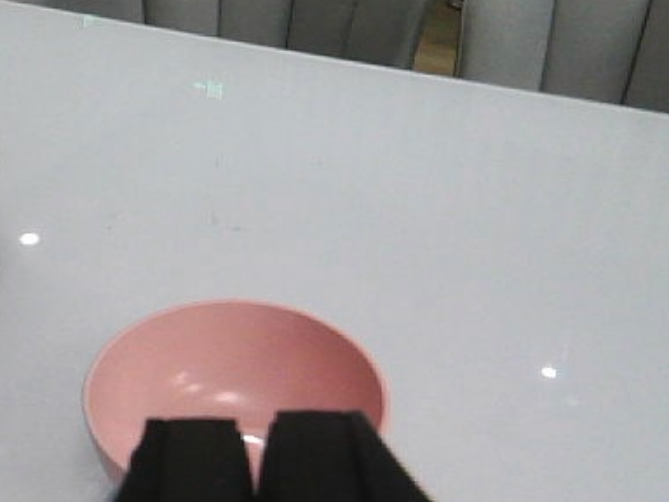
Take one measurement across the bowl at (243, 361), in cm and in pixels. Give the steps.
Actual span: about 13.3 cm
Opposite edges: (83, 392), (383, 381)
Apparent span = sqrt((383 - 83)^2 + (392 - 381)^2) = 300 px
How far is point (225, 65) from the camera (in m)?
0.906
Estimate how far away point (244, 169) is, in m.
0.696
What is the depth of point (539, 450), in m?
0.434
